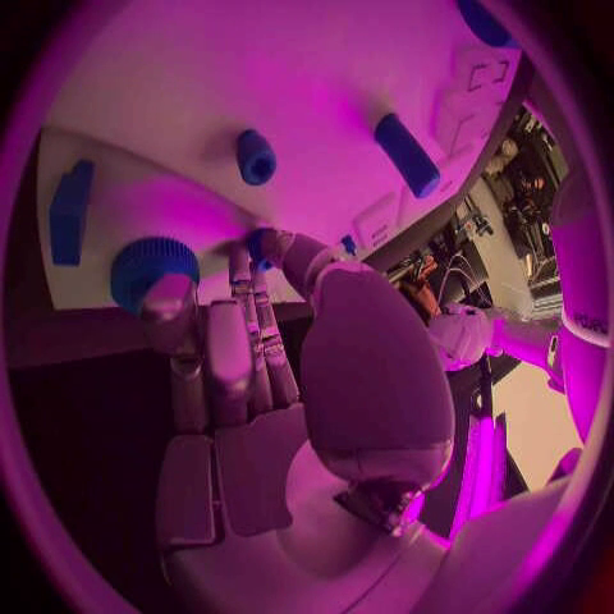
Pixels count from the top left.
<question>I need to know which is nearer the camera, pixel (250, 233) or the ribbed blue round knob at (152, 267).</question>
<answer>the ribbed blue round knob at (152, 267)</answer>
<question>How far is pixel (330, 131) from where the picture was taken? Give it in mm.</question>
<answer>approximately 69 mm</answer>
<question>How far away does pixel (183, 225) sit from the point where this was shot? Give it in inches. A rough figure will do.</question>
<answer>approximately 3 in</answer>
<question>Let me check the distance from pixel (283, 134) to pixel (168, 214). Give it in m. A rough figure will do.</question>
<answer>approximately 0.07 m</answer>
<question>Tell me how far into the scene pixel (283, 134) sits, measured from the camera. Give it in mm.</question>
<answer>approximately 63 mm</answer>
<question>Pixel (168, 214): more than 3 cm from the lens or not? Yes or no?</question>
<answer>yes</answer>
